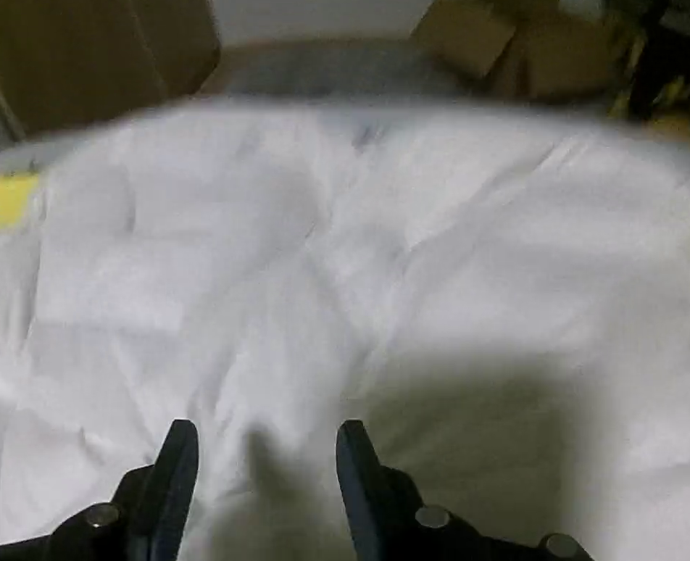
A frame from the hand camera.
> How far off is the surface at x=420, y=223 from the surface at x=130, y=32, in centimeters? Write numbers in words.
One hundred twelve centimetres
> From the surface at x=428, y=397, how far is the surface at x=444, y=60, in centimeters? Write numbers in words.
One hundred twenty-eight centimetres
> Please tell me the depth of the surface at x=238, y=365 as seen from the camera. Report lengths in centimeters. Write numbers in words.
Twenty centimetres
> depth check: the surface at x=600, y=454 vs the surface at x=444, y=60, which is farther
The surface at x=444, y=60
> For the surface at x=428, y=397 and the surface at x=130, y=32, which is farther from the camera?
The surface at x=130, y=32
